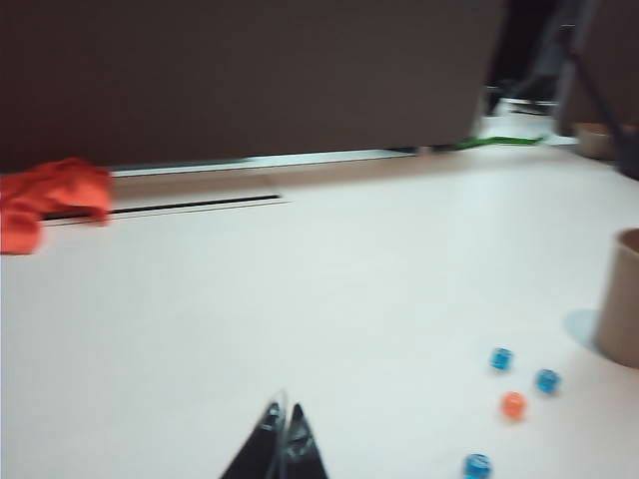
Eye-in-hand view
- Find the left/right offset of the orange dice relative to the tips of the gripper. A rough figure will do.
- About 13 cm right.
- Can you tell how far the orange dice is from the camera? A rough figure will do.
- Maybe 30 cm.
